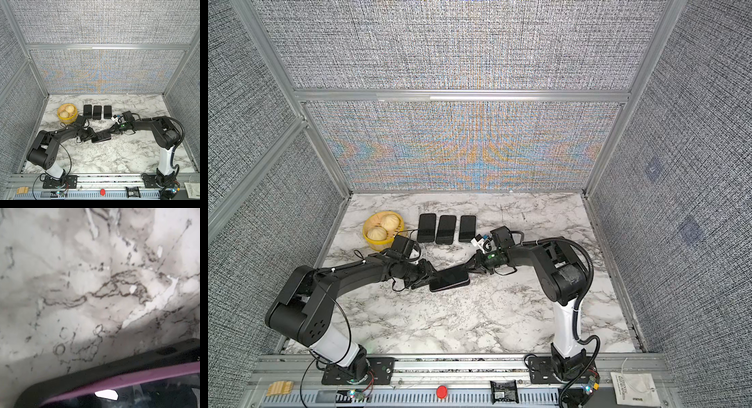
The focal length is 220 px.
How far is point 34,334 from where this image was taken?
0.083 metres

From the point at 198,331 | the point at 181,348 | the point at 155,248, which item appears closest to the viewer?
the point at 155,248

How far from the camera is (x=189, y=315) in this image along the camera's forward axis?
16.5 centimetres

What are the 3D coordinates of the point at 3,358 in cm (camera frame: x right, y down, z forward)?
(-3.6, 1.8, 7.6)

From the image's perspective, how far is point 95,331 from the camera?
4.17 inches

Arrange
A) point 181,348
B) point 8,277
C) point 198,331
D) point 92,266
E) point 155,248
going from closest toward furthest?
1. point 8,277
2. point 92,266
3. point 155,248
4. point 181,348
5. point 198,331

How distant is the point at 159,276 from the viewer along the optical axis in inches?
5.08

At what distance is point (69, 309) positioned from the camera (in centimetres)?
9.2

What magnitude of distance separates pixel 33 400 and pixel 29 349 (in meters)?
0.018

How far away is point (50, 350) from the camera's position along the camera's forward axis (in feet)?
0.295

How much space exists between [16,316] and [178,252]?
0.098 metres

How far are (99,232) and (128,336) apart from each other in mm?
55

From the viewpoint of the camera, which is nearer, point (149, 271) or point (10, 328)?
point (10, 328)

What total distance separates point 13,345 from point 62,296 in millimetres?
26

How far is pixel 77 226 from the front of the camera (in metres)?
0.086

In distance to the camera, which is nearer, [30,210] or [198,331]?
[30,210]

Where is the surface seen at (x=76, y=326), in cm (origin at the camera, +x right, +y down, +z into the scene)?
(-1.1, 0.8, 9.7)

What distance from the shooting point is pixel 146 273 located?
0.121m

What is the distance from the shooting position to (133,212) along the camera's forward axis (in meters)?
0.104

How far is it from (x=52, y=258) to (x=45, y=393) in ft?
0.157

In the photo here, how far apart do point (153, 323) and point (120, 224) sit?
61 millimetres

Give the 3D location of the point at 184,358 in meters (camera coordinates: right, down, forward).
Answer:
(0.050, 0.029, 0.141)

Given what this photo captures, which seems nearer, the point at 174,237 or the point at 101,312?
the point at 101,312
